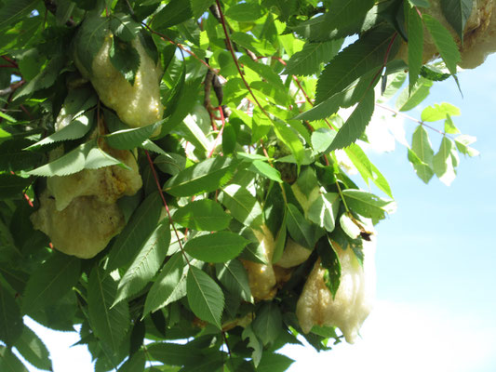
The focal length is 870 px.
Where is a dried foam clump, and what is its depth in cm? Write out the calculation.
Position in the image: (344, 298)
Opposite edges: (307, 332), (374, 241)
Span in the image = √((374 - 307)² + (332 - 241)²) = 113 px
Physical span ≈ 12.9 cm
Depth = focal length × physical span / span in the image = 870 × 12.9 / 113 = 99.3 cm
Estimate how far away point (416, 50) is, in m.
0.678
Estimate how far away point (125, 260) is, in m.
0.818
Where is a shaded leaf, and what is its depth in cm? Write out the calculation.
Position in the image: (205, 297)
Opposite edges: (191, 266), (219, 327)
Span in the image = √((219 - 191)² + (327 - 266)²) = 67 px
Physical span ≈ 6.4 cm
Depth = focal length × physical span / span in the image = 870 × 6.4 / 67 = 83.1 cm
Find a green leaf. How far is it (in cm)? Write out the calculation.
Position in the image: (77, 161)
Opposite edges: (26, 172), (119, 160)
Span in the image = √((119 - 26)² + (172 - 160)²) = 94 px
Physical span ≈ 8.1 cm
Depth = focal length × physical span / span in the image = 870 × 8.1 / 94 = 75.0 cm
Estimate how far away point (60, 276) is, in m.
0.880
